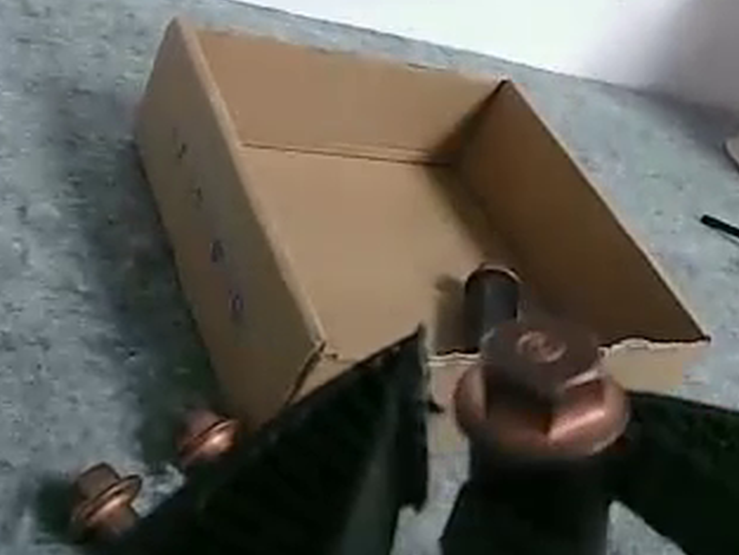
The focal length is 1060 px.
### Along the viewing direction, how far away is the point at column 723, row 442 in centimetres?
around 14.4 cm

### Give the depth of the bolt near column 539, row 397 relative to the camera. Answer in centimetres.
around 12.5 cm

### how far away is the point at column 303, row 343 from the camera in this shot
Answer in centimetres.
around 28.2 cm

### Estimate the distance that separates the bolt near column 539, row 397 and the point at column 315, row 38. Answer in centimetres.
around 42.7 cm

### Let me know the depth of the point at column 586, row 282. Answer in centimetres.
around 40.5 cm

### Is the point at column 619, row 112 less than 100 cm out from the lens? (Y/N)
Y

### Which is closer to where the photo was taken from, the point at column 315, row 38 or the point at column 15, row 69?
the point at column 15, row 69

